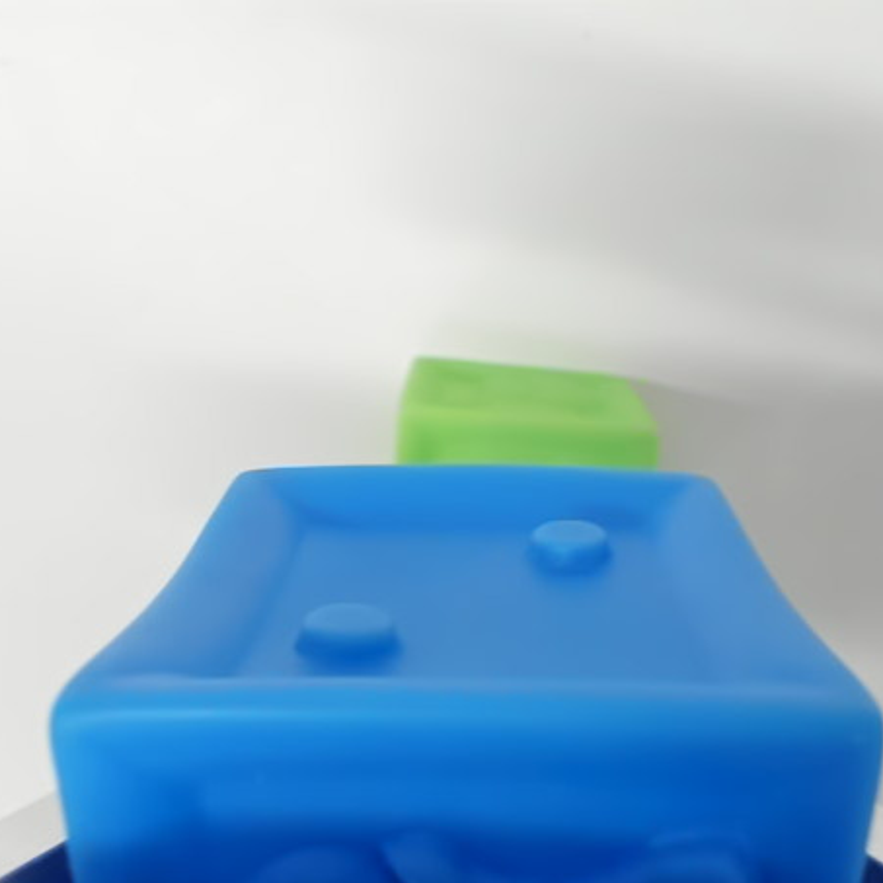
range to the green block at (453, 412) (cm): 19.7
